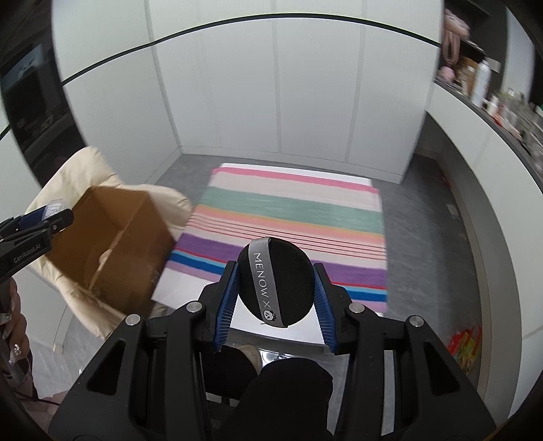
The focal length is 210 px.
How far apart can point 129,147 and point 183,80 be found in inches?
23.37

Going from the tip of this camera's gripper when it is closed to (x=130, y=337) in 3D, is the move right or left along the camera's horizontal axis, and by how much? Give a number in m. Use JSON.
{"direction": "left", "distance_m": 0.051}

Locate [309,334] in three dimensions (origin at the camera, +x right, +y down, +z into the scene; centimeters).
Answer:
(7.6, 24.8, 37.7)

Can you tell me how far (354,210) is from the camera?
0.585 m

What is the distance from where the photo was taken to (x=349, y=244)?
1.681 ft

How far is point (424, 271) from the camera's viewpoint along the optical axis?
0.877 metres

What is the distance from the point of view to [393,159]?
3.924 ft

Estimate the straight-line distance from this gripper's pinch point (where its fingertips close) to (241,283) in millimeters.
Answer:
26

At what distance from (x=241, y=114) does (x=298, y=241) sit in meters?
1.088

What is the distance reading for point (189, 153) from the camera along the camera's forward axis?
65.93 inches

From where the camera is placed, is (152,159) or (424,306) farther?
(152,159)

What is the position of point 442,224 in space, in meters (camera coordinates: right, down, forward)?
(1.127, 0.069, 1.054)

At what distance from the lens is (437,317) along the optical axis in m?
0.700

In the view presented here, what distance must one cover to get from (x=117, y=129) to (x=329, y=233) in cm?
133.3

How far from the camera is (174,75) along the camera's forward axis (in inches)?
44.31

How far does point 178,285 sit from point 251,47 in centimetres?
121.6

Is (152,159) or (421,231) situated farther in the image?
(152,159)

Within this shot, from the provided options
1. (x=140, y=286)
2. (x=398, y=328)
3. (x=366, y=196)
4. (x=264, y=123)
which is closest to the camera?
(x=398, y=328)

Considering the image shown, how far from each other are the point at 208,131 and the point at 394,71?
1.329 metres

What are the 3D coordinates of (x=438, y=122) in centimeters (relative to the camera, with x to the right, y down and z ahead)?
(83.8, -46.4, 72.6)

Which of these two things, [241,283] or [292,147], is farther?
[292,147]

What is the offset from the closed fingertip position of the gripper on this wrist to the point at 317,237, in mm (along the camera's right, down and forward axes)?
(115, 23, 403)

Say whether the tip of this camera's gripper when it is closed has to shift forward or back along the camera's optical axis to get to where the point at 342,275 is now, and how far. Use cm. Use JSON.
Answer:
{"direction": "forward", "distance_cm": 32.9}

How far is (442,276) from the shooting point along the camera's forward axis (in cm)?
83.5

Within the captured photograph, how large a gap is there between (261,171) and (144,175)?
1095mm

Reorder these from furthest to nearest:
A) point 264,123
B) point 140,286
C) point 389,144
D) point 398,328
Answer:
point 264,123 → point 389,144 → point 140,286 → point 398,328

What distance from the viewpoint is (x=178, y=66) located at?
1.067m
